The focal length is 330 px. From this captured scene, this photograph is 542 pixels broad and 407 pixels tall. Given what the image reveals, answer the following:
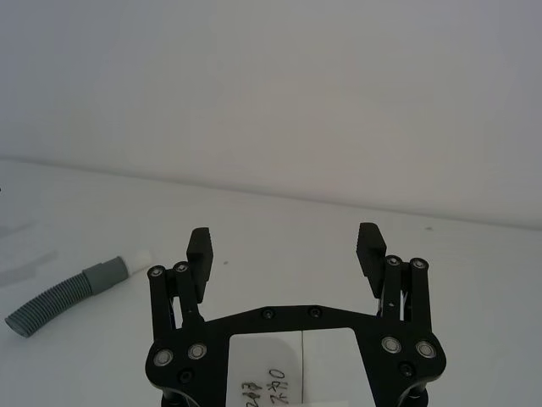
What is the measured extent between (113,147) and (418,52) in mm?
431

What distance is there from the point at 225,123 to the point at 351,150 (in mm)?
167

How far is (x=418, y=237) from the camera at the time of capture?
1.281 ft

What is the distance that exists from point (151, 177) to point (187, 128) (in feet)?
0.364

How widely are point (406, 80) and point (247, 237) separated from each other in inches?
9.80

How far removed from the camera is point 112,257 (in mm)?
350

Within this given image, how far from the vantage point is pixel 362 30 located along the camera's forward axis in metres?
0.350

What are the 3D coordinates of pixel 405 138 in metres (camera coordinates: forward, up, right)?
(0.401, 0.078, 0.160)

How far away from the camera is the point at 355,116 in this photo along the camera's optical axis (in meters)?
0.399

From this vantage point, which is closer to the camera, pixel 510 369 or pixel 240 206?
pixel 510 369

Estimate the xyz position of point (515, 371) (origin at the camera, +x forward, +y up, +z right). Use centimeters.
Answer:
(25.2, -12.9, 18.5)

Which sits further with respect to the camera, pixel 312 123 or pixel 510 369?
pixel 312 123

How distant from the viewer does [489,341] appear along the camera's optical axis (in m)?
0.273

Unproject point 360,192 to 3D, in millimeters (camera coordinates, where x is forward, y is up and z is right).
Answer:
(451, 14, 119)

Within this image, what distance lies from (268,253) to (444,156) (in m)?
0.245

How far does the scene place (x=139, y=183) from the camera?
19.18 inches

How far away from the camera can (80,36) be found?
41.8 cm

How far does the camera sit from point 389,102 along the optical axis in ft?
1.255

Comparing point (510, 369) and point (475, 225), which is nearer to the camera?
point (510, 369)

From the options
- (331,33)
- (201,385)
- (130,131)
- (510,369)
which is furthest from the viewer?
(130,131)

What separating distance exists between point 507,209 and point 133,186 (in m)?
0.503

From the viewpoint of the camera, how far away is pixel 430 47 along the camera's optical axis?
1.138ft

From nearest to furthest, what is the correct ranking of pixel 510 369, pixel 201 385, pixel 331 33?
pixel 201 385, pixel 510 369, pixel 331 33
